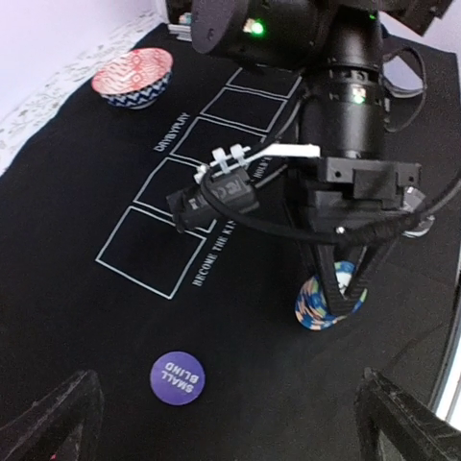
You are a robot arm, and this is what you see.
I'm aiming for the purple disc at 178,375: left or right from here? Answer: Left for the purple disc at 178,375.
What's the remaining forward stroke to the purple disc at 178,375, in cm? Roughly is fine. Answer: About 11 centimetres along the axis.
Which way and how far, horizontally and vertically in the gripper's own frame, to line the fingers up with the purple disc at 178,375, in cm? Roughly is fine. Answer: The gripper should go 4 centimetres left and 14 centimetres down.
